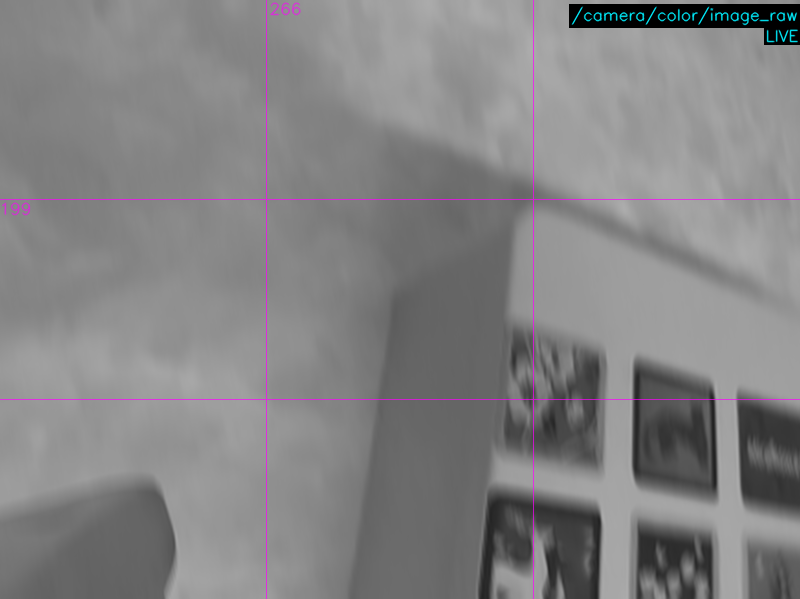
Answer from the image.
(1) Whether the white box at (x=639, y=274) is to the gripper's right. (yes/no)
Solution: Yes.
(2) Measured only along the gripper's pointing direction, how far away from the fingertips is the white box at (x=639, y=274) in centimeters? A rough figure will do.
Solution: 16cm more.
